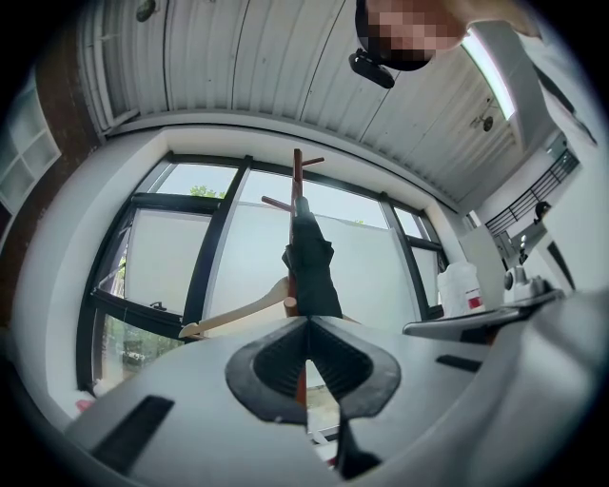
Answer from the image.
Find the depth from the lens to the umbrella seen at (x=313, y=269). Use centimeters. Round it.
21
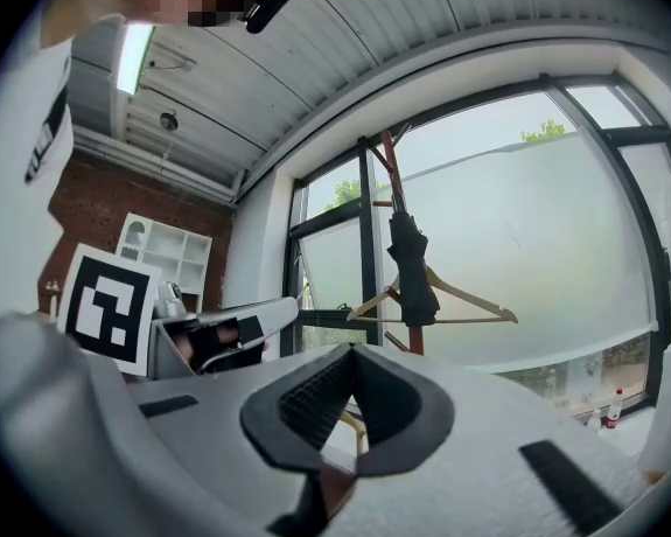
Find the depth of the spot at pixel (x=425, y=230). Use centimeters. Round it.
95
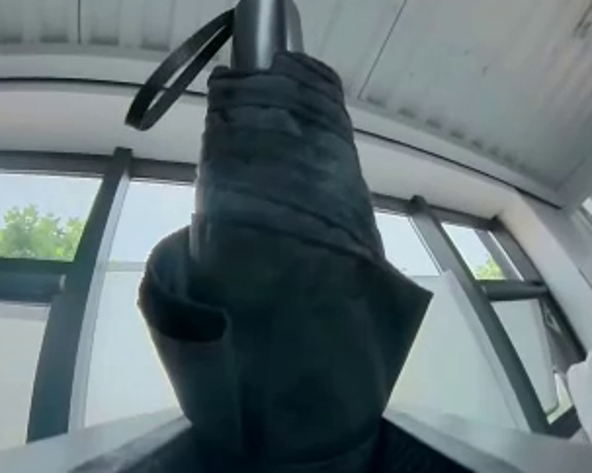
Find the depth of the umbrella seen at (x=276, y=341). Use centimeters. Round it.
7
